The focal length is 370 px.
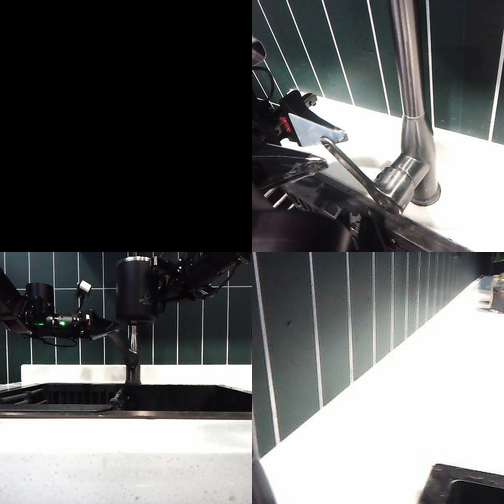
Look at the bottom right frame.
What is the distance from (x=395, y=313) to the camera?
591 mm

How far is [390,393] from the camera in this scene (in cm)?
60.1

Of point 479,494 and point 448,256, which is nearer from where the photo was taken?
point 479,494

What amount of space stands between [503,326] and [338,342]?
2.530ft

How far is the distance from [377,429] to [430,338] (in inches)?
18.52

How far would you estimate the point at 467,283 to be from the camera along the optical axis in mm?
1316

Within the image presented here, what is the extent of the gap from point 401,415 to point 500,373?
26.7cm

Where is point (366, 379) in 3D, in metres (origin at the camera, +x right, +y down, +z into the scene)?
(-0.016, 0.002, 0.513)

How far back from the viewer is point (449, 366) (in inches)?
28.68

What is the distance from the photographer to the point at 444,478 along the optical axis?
1.213 feet

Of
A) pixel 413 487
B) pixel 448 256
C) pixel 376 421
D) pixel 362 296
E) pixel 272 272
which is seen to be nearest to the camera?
pixel 272 272

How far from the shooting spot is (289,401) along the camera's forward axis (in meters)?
0.343

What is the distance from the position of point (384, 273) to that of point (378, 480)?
28.8cm

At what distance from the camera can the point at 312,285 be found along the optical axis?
0.357 m

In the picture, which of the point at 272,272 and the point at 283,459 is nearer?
the point at 272,272

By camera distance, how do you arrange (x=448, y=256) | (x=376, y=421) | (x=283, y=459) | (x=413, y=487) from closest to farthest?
(x=283, y=459), (x=413, y=487), (x=376, y=421), (x=448, y=256)

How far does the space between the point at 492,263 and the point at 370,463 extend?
155.2 cm

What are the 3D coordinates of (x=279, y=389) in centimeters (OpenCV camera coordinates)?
(-8.1, 1.0, 32.6)

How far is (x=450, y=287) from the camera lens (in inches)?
40.24

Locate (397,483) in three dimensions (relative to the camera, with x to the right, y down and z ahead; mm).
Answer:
(19, 108, 376)

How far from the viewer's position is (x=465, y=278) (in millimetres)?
1257

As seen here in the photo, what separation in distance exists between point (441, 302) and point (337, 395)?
0.569 metres

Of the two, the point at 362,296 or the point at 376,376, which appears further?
the point at 376,376
